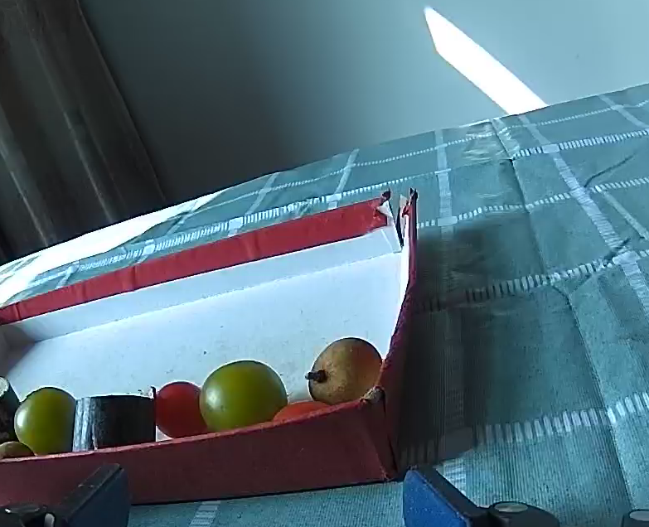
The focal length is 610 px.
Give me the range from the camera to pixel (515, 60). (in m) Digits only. 1.008
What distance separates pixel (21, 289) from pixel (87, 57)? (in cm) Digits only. 90.5
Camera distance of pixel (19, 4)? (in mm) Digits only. 1148
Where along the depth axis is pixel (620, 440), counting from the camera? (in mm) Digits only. 177
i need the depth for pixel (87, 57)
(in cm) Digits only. 131.3
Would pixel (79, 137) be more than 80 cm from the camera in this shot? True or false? true
